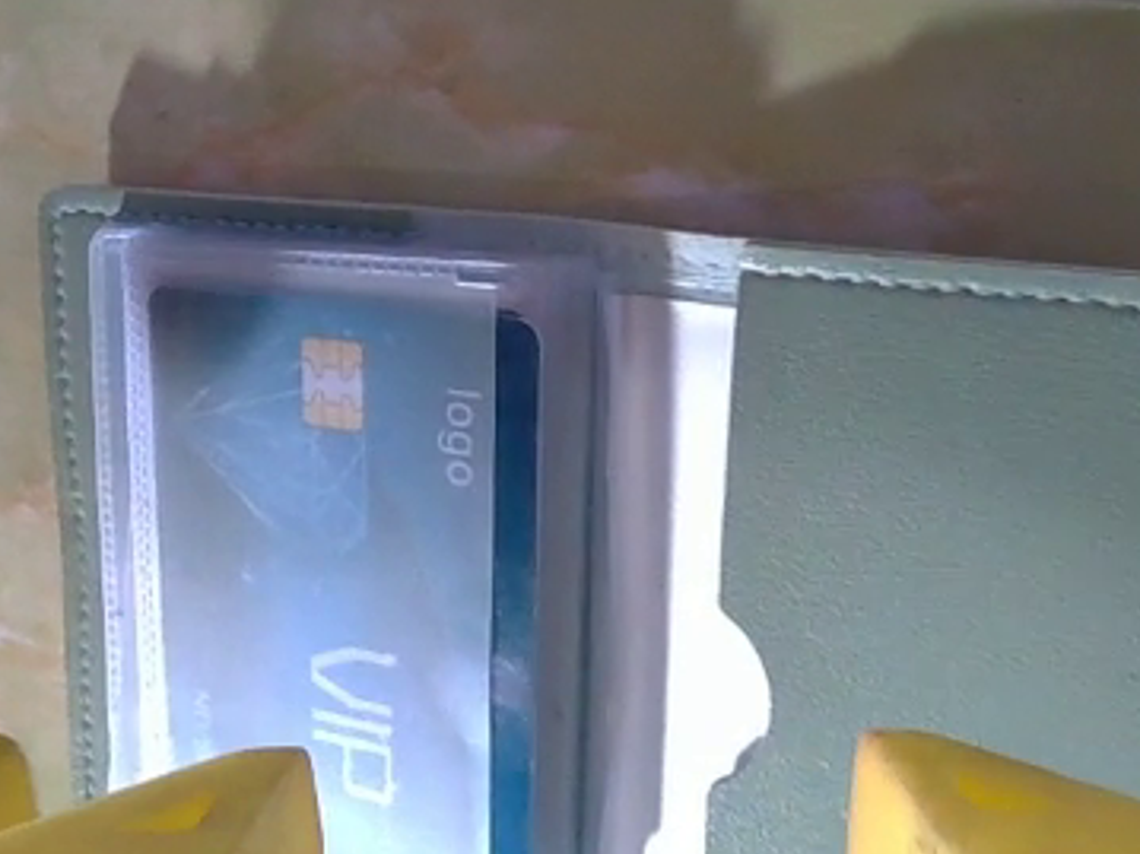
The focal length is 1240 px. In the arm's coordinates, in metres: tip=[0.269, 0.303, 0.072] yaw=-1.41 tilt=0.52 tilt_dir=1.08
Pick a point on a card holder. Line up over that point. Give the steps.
Card holder: pixel (1008, 506)
Spot straight below the gripper: (766, 588)
Offset right in the picture ≈ 0.025 m
Offset up in the picture ≈ 0.012 m
Picture right, in the arm's axes = (cos(yaw), sin(yaw)) = (cos(-1.41), sin(-1.41)) = (0.160, -0.987)
Picture up, in the arm's axes = (-sin(yaw), cos(yaw)) = (0.987, 0.160)
Move = offset right × picture right + offset up × picture up = 0.025 × (0.160, -0.987) + 0.012 × (0.987, 0.160) = (0.016, -0.023) m
Goal = tip + move = (0.269, 0.303) + (0.016, -0.023) = (0.285, 0.280) m
Length of the move = √(0.016² + (-0.023)²) = 0.028 m
Lined up already (within 0.02 m)? 0.028 ≥ 0.02, so no
